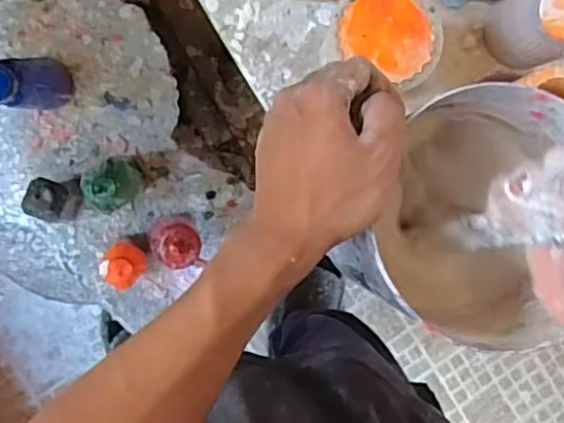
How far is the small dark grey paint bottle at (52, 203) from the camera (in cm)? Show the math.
Edge pixels: (21, 201), (83, 201)
Physical span ≈ 8.2 cm
Span in the image = 83 − 21 = 62 px
Focal length ≈ 650 px
Depth = focal length × physical span ÷ span in the image = 650 × 8.2 ÷ 62 = 86.0 cm
